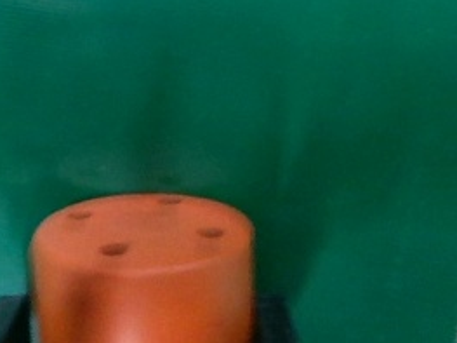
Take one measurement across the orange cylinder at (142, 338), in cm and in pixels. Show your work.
Physical span ≈ 4.4 cm
Opposite edges: (35, 338), (252, 338)
Span in pixels = 252 - 35 = 217 px
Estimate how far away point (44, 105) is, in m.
0.15
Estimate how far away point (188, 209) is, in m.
0.15
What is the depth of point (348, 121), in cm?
15.1
